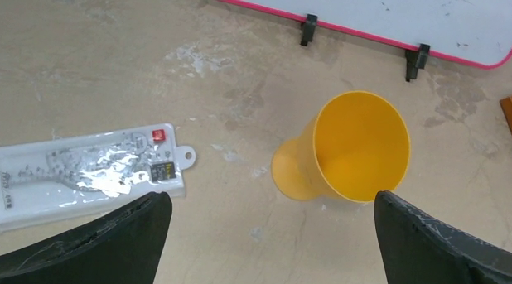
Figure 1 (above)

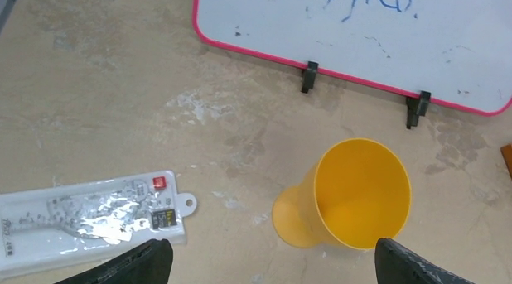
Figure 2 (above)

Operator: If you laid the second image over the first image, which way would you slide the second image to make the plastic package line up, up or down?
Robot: Up.
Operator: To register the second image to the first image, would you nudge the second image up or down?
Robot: Up.
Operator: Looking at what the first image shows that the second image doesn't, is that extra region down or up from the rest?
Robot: Down.
